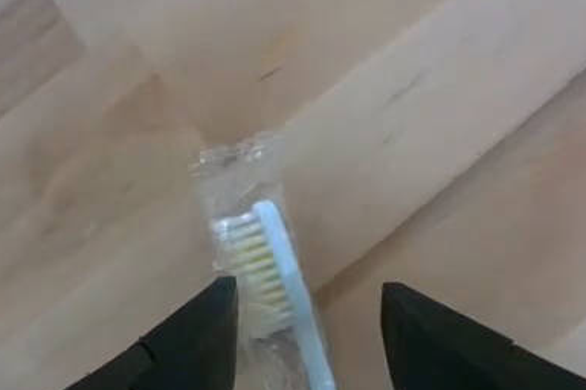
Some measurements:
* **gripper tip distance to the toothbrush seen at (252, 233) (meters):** 0.02
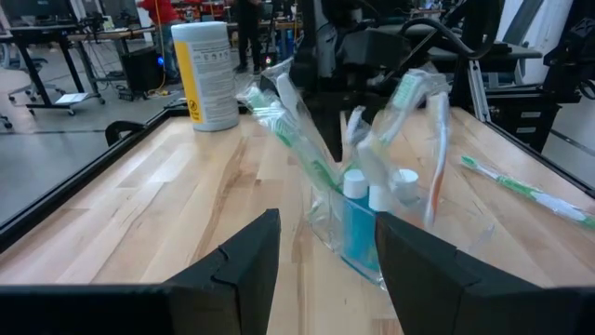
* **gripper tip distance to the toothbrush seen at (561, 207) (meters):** 0.40
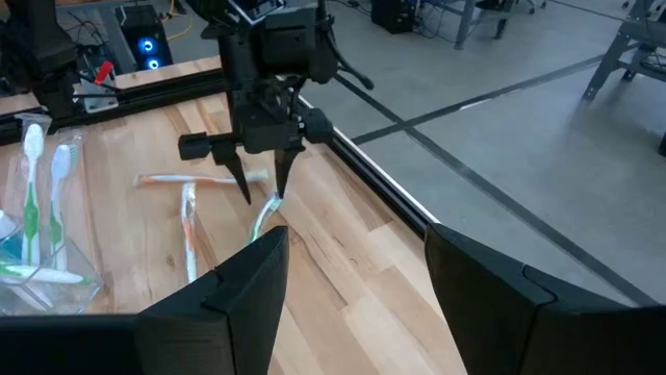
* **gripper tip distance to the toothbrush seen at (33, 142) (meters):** 0.35
